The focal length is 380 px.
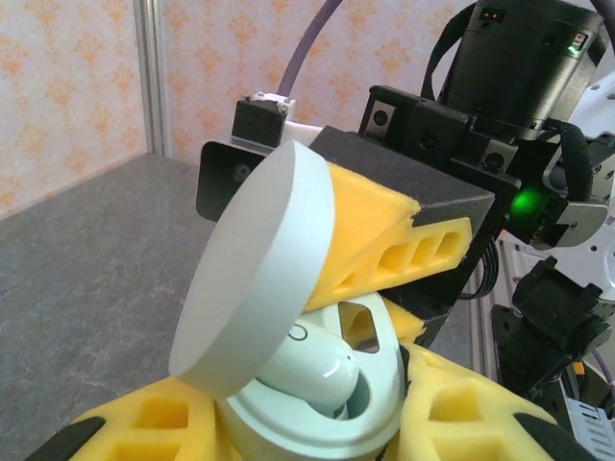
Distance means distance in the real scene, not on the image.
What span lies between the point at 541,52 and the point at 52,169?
2.410 ft

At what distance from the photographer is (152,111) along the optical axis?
0.83 meters

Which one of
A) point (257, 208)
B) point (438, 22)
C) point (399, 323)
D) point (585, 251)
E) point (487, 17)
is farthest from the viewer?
point (438, 22)

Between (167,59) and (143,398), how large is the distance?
0.85 meters

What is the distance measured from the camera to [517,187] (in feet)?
0.41

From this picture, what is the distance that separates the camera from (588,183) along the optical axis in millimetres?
200

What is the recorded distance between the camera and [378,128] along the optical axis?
0.516 ft

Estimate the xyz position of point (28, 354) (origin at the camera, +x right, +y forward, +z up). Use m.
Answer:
(-0.290, 0.396, -0.131)

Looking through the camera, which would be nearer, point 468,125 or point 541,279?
point 468,125

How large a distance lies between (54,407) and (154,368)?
9.2cm

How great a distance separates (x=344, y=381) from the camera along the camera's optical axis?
0.213 feet

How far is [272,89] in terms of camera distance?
2.431 ft

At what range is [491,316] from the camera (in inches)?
21.41

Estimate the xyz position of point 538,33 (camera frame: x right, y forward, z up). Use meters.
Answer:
(0.099, 0.158, 0.083)

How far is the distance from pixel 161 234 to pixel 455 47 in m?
0.55

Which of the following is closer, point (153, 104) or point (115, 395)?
point (115, 395)

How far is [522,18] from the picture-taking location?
0.523 feet

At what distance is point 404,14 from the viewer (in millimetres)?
606

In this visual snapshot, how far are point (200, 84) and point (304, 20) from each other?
259 mm

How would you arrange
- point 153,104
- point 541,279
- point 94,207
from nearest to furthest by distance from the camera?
point 541,279
point 94,207
point 153,104

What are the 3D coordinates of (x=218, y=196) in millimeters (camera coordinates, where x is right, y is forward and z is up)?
(-40, 179, 17)

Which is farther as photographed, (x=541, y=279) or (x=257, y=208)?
(x=541, y=279)

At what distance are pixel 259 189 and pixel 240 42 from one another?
2.425 ft
